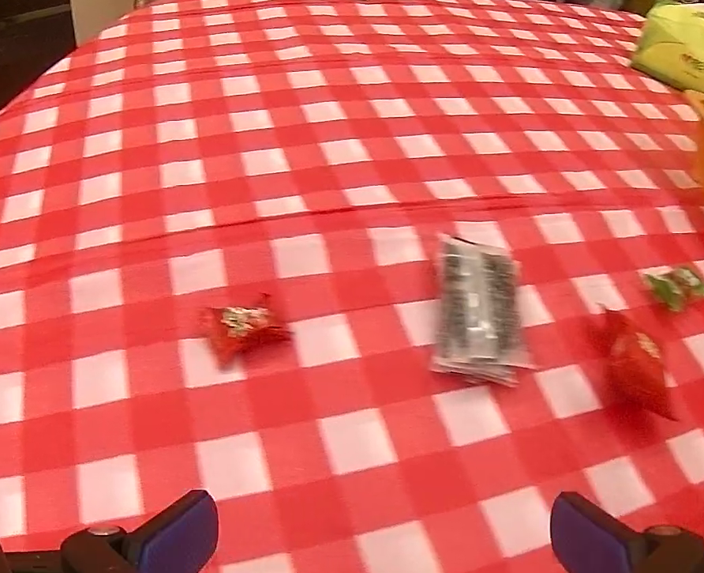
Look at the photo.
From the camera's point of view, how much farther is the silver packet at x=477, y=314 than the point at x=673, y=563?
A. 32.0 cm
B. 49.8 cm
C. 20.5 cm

C. 20.5 cm

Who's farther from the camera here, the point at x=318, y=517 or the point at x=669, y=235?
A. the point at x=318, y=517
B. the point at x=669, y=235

B. the point at x=669, y=235

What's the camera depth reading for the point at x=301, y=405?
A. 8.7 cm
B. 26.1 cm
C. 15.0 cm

B. 26.1 cm

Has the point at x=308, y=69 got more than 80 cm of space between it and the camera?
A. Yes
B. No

B. No

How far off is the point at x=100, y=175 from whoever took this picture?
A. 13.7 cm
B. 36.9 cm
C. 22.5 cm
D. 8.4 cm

B. 36.9 cm

